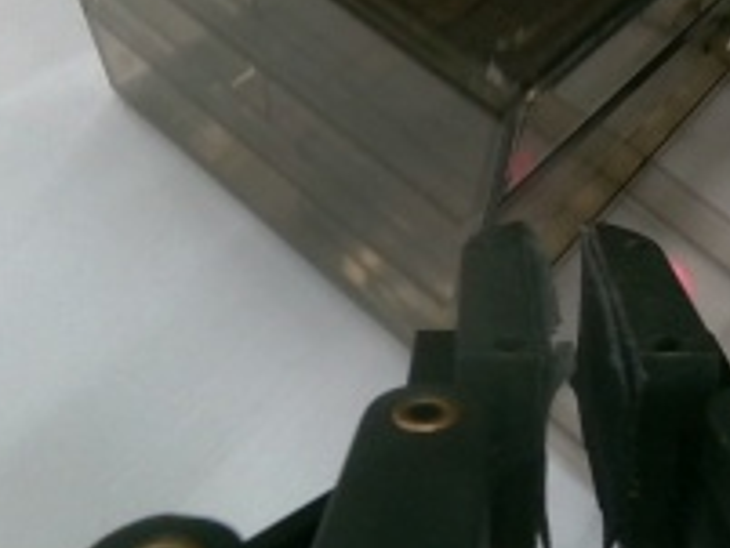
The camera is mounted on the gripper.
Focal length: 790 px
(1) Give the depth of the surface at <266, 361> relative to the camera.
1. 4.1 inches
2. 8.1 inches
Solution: 2
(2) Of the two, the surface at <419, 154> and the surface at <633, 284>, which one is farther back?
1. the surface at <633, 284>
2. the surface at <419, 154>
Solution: 2
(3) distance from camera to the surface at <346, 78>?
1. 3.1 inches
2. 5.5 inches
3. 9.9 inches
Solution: 2
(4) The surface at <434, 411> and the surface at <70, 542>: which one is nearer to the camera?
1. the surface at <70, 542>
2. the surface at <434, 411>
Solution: 2
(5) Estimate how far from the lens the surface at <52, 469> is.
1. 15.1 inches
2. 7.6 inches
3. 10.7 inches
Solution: 2
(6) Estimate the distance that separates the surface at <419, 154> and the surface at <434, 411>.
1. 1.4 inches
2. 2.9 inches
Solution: 2
